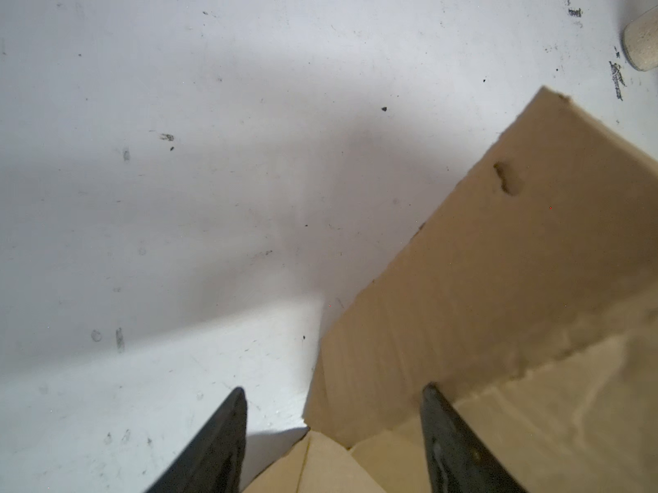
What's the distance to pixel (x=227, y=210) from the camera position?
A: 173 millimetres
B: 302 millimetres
A
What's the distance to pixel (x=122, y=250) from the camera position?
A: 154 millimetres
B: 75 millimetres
A
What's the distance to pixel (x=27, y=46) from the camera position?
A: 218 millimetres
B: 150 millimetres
B
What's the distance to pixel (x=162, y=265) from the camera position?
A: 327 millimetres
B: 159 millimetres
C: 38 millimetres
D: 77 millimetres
B
